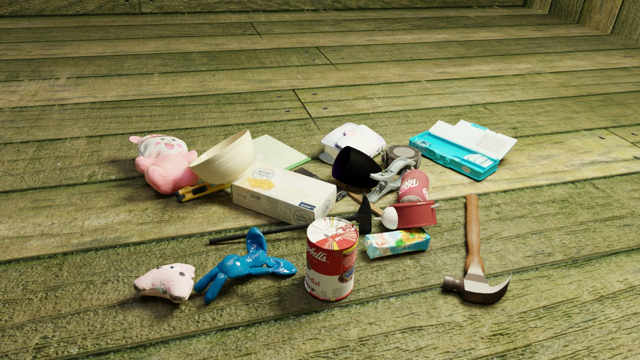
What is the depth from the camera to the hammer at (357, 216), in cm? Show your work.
Edge pixels: (209, 244), (367, 198)
Real size across the view ≈ 32.4 cm
Size in the image = √((367 − 209)² + (244 − 198)²) = 165 px
Focal length ≈ 460 px
Depth = focal length × real size ÷ size in the image = 460 × 32.4 ÷ 165 = 90.3 cm
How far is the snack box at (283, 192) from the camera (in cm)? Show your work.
Edge pixels: (235, 181), (330, 211)
Real size across the view ≈ 21.7 cm
Size in the image = √((330 − 235)² + (211 − 181)²) = 100 px
Depth = focal length × real size ÷ size in the image = 460 × 21.7 ÷ 100 = 99.8 cm
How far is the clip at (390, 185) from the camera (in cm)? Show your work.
Edge pixels: (367, 195), (413, 167)
Real size across the view ≈ 12.7 cm
Size in the image = √((413 − 367)² + (195 − 167)²) = 54 px
Depth = focal length × real size ÷ size in the image = 460 × 12.7 ÷ 54 = 108.2 cm
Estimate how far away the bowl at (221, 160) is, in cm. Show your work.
Edge pixels: (191, 170), (249, 131)
Real size across the view ≈ 15.3 cm
Size in the image = √((249 − 191)² + (170 − 131)²) = 70 px
Depth = focal length × real size ÷ size in the image = 460 × 15.3 ÷ 70 = 100.5 cm
